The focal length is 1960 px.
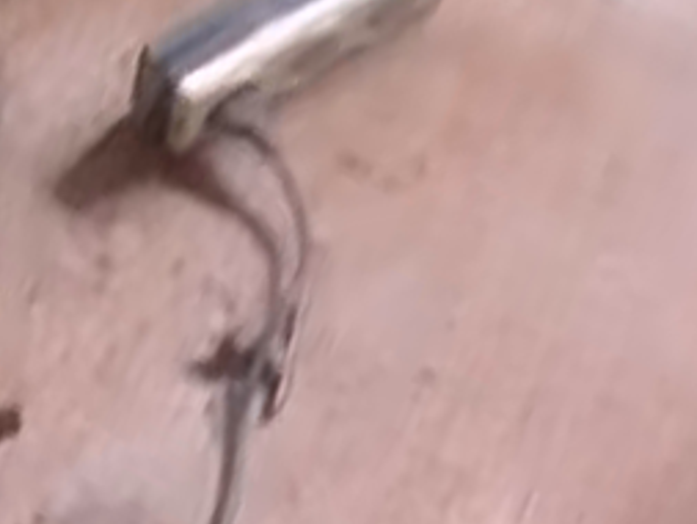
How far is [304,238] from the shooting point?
0.943 metres

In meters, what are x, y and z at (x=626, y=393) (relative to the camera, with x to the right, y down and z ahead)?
(0.128, 0.060, 0.912)

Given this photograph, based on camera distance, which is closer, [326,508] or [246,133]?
[326,508]

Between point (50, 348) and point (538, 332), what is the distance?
0.227m

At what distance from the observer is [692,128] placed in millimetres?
1009

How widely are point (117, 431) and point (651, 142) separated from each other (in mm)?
315

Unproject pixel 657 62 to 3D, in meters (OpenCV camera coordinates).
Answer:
(0.162, -0.105, 1.034)

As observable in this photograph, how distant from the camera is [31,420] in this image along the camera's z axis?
874 mm

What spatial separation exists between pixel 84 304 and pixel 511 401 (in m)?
0.202

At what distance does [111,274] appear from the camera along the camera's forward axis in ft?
3.019

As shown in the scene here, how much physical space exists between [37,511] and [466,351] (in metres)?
0.212

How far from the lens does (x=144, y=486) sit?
86.4 centimetres

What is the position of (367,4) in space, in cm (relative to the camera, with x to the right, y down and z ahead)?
(1.0, -12.7, 96.8)

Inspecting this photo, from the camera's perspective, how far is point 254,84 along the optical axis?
0.971 m

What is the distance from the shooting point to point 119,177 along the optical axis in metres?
0.946

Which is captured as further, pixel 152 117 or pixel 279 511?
pixel 152 117

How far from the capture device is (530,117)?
1001 mm

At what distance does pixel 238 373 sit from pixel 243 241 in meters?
0.084

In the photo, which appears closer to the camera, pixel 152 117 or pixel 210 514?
pixel 210 514

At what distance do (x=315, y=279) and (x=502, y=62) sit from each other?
17.1cm

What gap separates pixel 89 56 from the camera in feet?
3.268
